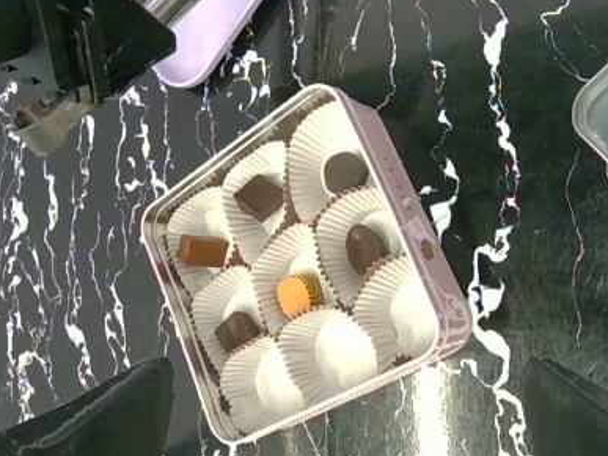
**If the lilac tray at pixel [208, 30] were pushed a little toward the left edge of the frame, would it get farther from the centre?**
yes

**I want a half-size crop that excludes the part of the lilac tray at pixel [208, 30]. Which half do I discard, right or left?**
left

